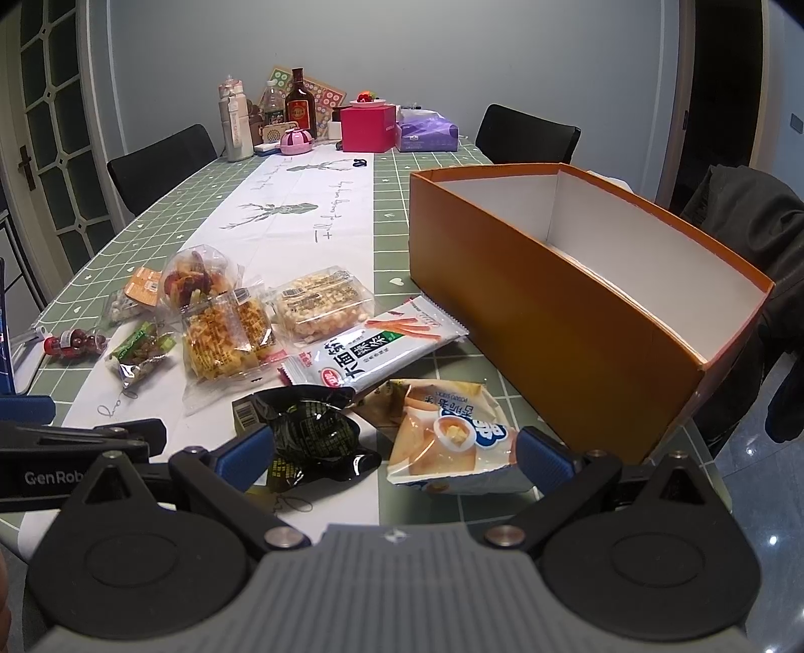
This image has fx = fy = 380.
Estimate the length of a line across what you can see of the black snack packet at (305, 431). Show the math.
True span: about 6.1 cm
Endpoints: (298, 385), (314, 480)
Span in pixels = sqrt((314 - 298)^2 + (480 - 385)^2) = 96 px
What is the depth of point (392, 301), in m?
0.37
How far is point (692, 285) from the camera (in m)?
0.29
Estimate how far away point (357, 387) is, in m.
0.26
